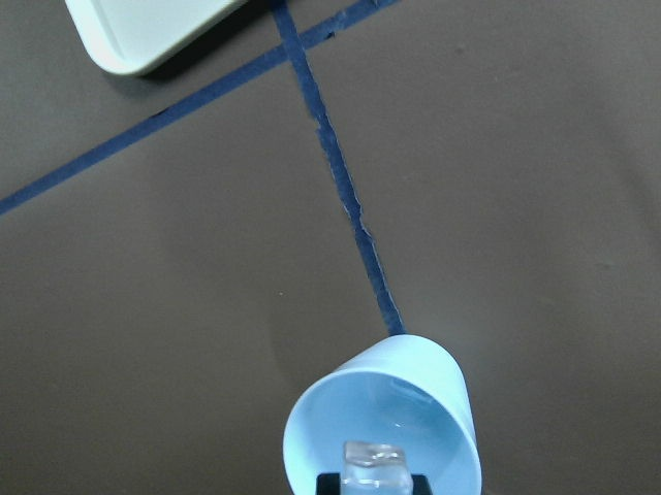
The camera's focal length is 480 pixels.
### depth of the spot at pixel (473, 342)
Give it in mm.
~249 millimetres

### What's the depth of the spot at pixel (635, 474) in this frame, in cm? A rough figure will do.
~23 centimetres

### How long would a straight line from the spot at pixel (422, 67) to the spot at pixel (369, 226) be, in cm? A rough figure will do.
~9 centimetres

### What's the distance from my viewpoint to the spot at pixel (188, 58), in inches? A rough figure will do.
~11 inches

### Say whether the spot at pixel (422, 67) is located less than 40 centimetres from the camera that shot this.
Yes

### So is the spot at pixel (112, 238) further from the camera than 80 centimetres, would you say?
No

